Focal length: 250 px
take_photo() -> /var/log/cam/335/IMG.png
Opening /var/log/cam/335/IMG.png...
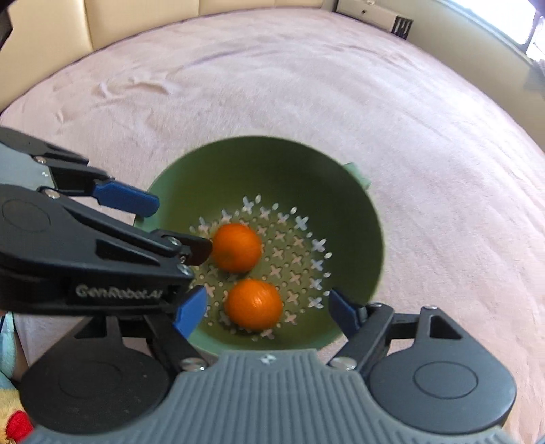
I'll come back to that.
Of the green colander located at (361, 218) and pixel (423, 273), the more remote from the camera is pixel (423, 273).
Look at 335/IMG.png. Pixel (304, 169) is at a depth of 23.9 centimeters.
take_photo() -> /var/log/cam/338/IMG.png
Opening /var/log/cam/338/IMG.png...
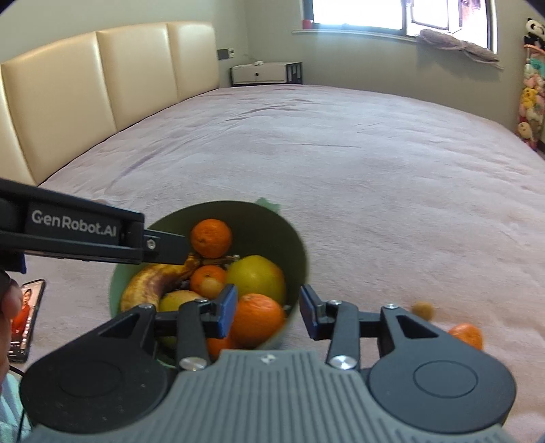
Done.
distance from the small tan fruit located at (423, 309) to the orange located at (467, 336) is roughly 5.7 centimeters
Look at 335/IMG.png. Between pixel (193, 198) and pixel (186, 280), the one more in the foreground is pixel (186, 280).
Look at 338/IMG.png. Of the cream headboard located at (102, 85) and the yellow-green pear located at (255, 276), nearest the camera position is the yellow-green pear.
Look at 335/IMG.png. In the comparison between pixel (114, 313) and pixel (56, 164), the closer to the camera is pixel (114, 313).
